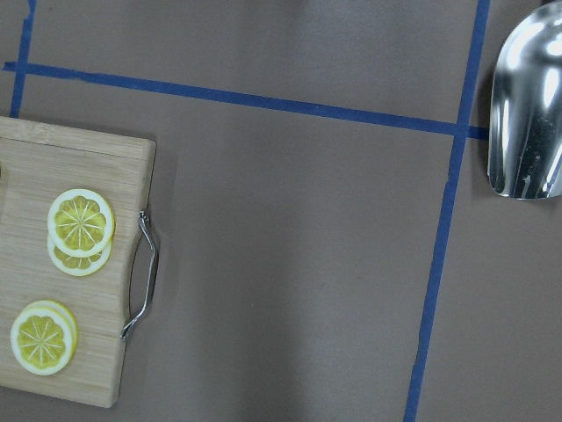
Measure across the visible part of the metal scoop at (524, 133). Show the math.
True size ≈ 14.0 cm
Edges: (524, 18), (524, 199)
Size in the image = 199 - 18 = 181 px
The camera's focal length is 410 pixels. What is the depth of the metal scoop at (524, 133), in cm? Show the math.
Depth = focal length · true size / size in the image = 410 · 14.0 / 181 = 31.7 cm
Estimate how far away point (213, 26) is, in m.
0.36
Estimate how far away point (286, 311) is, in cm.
36.2
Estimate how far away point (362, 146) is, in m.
0.35
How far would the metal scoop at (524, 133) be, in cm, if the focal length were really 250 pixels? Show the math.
Depth = focal length · true size / size in the image = 250 · 14.0 / 181 = 19.3 cm
